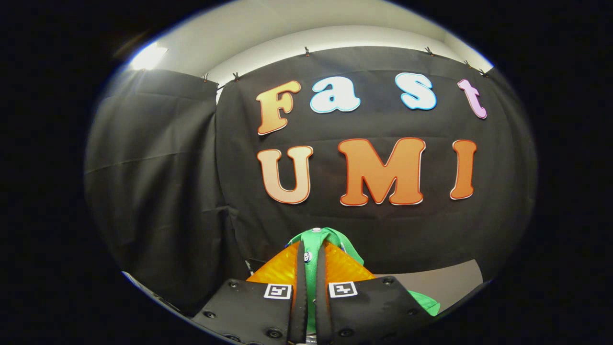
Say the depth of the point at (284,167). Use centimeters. 78.5 centimeters
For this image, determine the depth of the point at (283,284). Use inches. 2.8 inches
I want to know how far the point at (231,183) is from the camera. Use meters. 0.875 meters
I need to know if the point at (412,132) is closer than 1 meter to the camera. yes
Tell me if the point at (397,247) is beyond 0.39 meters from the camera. yes
